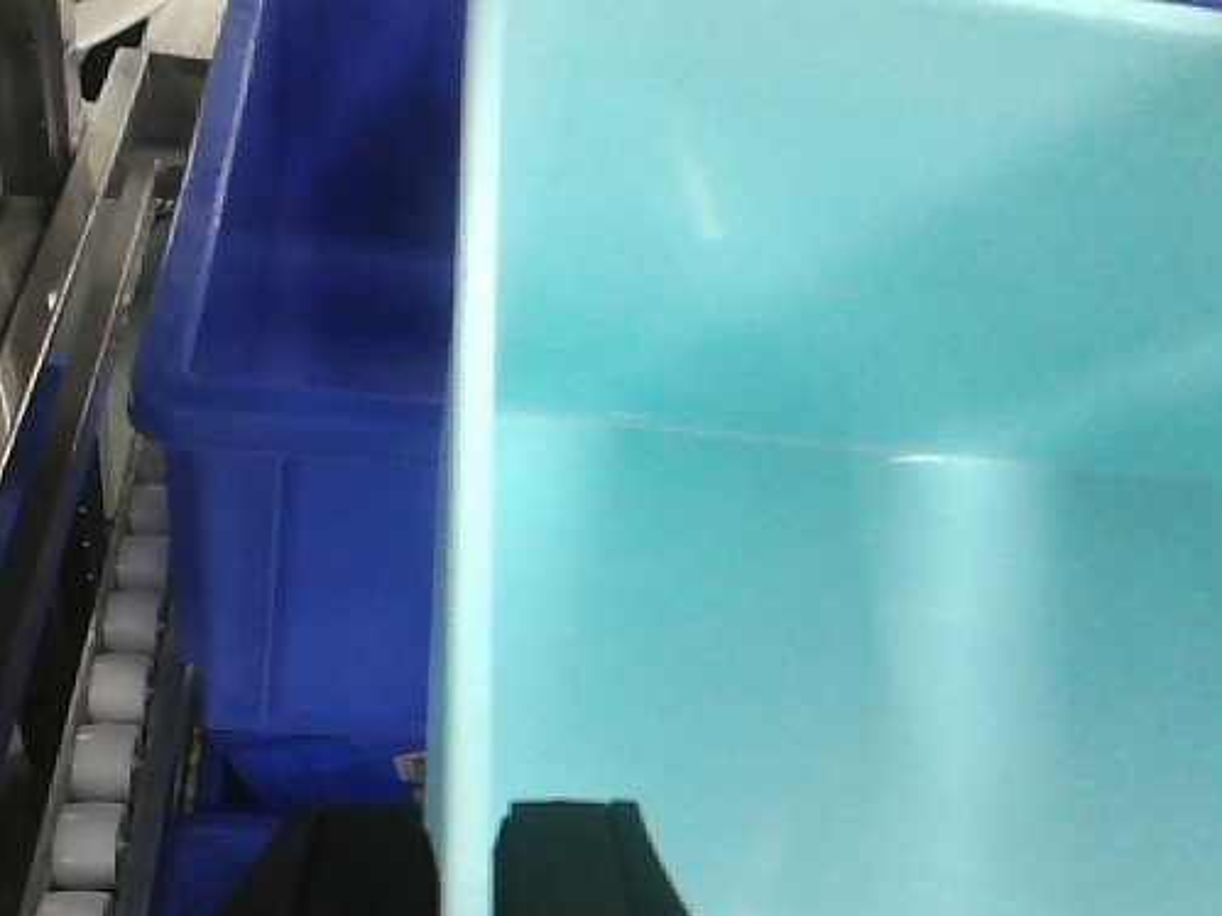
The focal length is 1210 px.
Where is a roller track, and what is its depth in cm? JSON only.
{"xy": [89, 811], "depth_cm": 46.4}
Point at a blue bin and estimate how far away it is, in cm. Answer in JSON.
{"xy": [863, 613], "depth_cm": 23.4}
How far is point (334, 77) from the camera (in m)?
0.758
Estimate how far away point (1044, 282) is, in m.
0.238
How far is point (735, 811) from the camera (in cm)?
21.9
